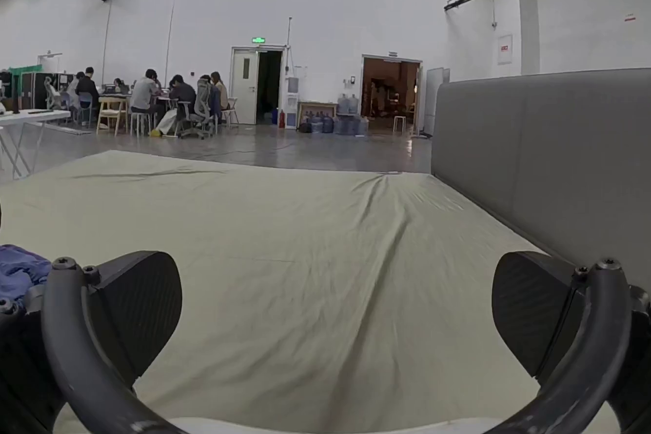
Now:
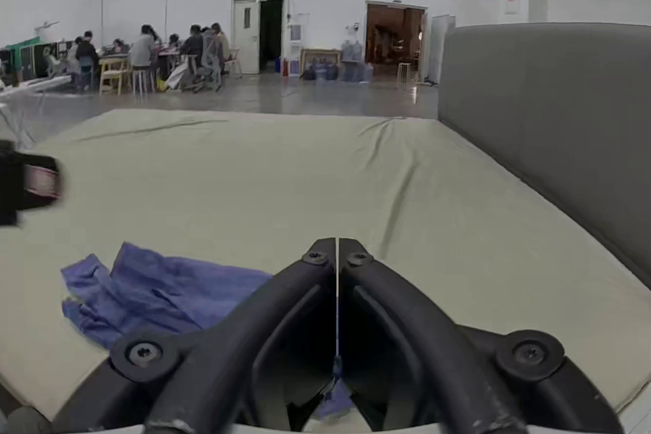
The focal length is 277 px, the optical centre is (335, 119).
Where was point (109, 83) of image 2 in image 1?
[107, 122]
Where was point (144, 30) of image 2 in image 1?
[148, 74]
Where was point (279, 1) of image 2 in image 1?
[278, 53]
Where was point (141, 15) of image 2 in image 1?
[144, 58]
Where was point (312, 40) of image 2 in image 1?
[309, 93]
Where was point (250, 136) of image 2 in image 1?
[244, 189]
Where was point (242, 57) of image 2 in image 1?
[239, 107]
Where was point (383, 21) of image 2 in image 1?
[379, 74]
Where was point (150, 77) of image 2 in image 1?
[147, 121]
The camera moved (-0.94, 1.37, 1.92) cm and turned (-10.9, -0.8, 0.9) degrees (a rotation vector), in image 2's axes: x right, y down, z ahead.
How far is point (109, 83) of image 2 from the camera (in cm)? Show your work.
Same point in image 1: (107, 122)
Lens distortion: too large to triangulate
Depth by eye ≈ 435.9 cm
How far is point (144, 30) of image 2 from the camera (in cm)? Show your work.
Same point in image 1: (148, 74)
Lens distortion: too large to triangulate
Depth by eye ≈ 417.8 cm
